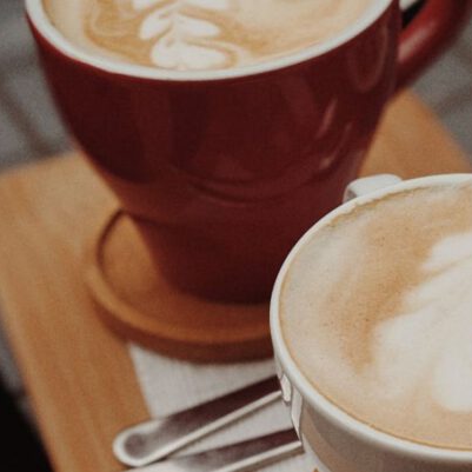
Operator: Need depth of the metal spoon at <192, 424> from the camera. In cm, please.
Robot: The metal spoon at <192, 424> is at a depth of 37.8 cm.
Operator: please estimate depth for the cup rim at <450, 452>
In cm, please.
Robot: The z-distance from the camera to the cup rim at <450, 452> is 29.2 cm.
